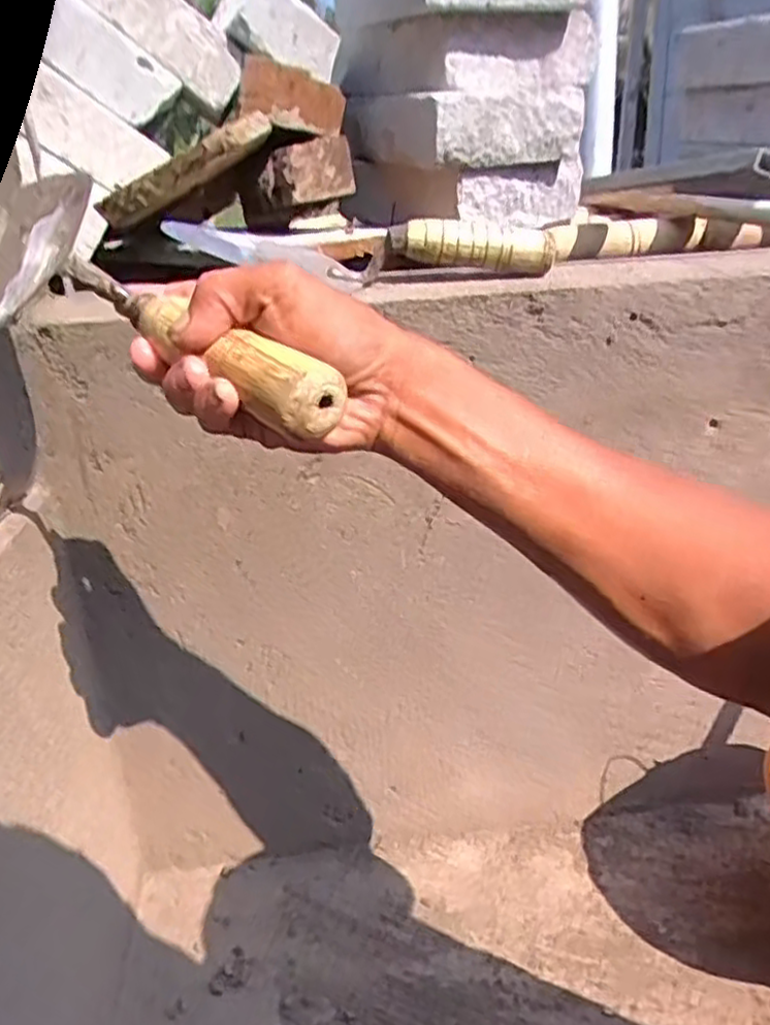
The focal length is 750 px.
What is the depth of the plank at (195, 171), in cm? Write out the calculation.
Opposite edges: (106, 221), (270, 122)
Real size ~ 17.1 cm
Apparent size = sqrt((270 - 106)**2 + (221 - 122)**2) = 192 px
Distance = focal length * real size / apparent size = 750 * 17.1 / 192 = 66.8 cm
